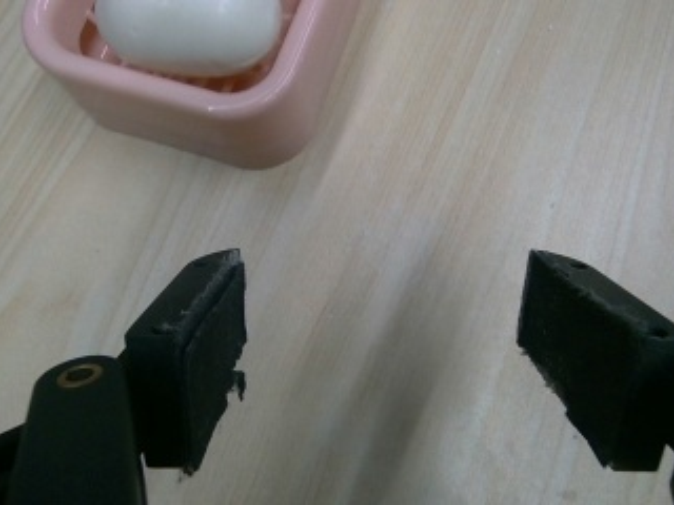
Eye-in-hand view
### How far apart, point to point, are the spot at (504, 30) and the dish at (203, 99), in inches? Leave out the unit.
4

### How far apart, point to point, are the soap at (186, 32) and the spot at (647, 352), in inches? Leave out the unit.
5

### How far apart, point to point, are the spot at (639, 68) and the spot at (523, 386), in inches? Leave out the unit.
5

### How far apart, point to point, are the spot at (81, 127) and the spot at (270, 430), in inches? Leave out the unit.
5

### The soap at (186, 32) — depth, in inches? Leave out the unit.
5

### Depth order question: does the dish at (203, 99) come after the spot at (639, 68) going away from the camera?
No

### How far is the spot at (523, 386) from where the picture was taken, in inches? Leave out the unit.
5

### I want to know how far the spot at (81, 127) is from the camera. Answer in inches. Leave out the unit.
6

